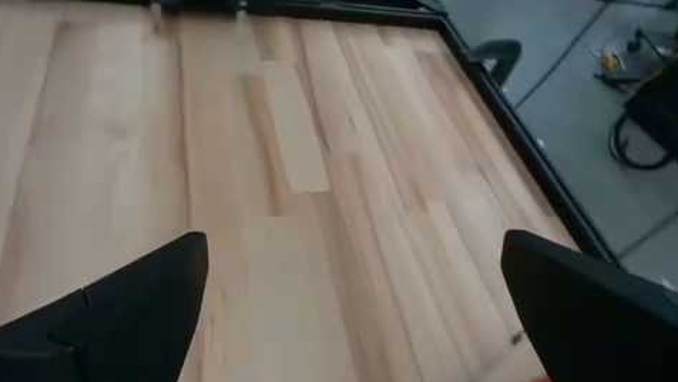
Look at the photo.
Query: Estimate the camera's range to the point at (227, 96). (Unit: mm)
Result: The depth is 503mm.
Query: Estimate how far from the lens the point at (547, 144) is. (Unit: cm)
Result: It's about 206cm away.
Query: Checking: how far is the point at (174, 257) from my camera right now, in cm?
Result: Roughly 9cm from the viewpoint.
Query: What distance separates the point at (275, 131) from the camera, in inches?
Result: I'd estimate 19in.
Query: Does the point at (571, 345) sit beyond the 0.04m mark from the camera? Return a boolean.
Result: true
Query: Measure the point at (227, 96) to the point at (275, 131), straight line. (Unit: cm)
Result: I'd say 7cm.
